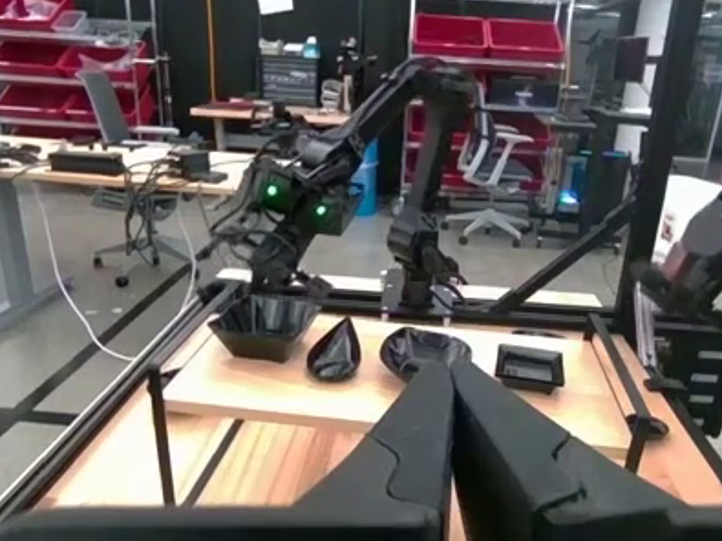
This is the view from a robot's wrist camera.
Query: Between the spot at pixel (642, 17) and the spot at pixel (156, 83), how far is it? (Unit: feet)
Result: The straight-line distance between the spot at pixel (156, 83) and the spot at pixel (642, 17) is 11.7 feet.
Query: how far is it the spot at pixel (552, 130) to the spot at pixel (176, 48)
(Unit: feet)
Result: The segment joining the spot at pixel (552, 130) and the spot at pixel (176, 48) has a length of 9.6 feet.
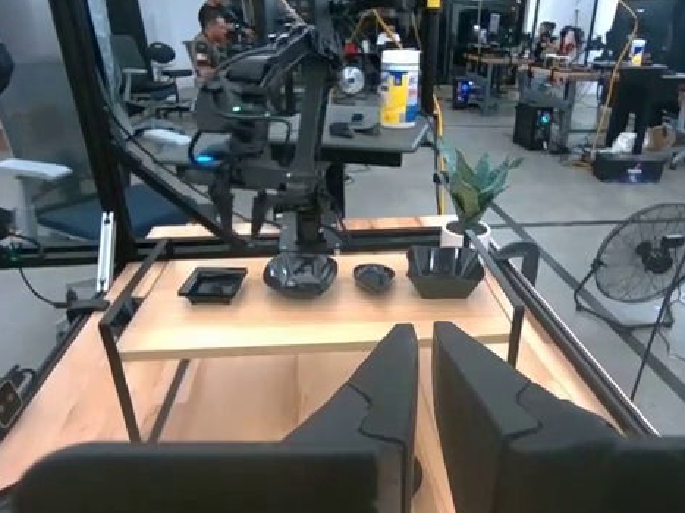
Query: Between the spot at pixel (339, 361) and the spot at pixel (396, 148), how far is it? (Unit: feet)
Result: The straight-line distance between the spot at pixel (396, 148) and the spot at pixel (339, 361) is 2.3 feet.
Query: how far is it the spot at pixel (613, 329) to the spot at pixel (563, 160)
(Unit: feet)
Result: The segment joining the spot at pixel (613, 329) and the spot at pixel (563, 160) has a length of 10.2 feet.
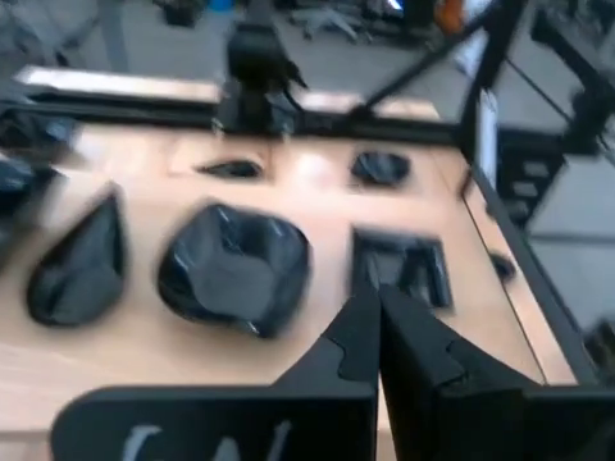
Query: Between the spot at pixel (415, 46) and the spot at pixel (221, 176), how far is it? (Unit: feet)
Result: The straight-line distance between the spot at pixel (221, 176) and the spot at pixel (415, 46) is 12.0 feet.
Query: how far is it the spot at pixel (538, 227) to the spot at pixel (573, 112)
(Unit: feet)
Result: The segment joining the spot at pixel (538, 227) and the spot at pixel (573, 112) has a length of 4.7 feet.
